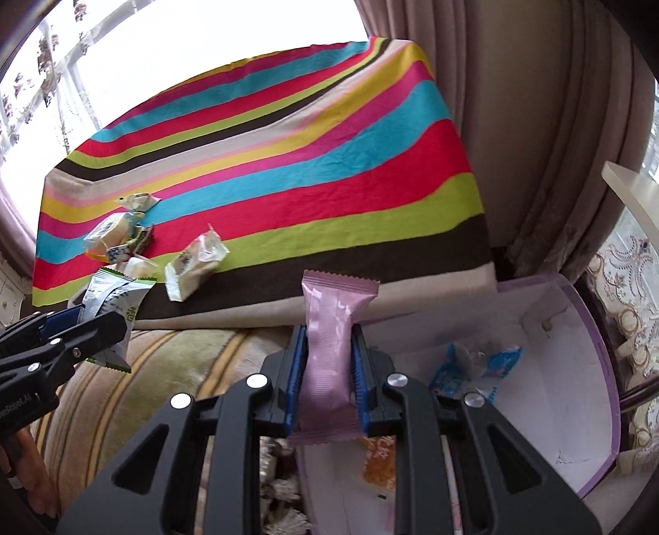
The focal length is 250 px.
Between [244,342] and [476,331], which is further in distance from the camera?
[476,331]

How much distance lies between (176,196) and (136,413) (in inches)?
13.26

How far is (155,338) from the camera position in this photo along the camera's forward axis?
180 millimetres

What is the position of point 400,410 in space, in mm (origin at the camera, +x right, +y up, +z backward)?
(23, -44, -69)

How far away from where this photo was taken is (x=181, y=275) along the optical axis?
208mm

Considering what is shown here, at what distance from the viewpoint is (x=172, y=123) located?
478mm

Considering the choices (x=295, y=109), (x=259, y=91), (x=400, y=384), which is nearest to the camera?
(x=400, y=384)

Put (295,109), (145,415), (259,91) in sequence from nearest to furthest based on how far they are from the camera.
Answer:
(145,415) < (295,109) < (259,91)

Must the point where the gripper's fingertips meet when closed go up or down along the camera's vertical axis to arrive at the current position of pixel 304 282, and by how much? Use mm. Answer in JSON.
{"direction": "up", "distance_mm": 31}

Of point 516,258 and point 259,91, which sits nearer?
point 259,91

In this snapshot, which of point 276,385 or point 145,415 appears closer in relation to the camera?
point 276,385

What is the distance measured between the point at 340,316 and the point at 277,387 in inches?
1.71

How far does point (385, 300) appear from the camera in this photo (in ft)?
0.637

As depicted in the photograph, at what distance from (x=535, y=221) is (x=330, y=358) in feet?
3.002

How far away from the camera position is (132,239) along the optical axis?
0.918ft

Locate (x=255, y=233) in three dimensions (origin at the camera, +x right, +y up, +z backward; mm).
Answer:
(-76, 39, -256)

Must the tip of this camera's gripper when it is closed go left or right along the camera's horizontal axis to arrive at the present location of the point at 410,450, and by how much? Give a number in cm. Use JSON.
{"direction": "right", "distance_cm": 1.9}

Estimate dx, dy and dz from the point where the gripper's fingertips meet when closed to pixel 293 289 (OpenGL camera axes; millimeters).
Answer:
(-30, 21, -79)

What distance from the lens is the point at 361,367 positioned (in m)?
0.087

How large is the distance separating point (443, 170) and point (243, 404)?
0.250 metres

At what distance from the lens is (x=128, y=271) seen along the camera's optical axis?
0.733 ft

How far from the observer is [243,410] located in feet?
0.208

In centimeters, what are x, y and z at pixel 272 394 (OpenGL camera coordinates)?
(-1.9, -4.1, -7.7)

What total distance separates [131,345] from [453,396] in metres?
0.319

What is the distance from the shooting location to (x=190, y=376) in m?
0.146

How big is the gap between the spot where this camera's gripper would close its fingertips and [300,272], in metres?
0.099

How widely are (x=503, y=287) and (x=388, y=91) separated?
0.283 m
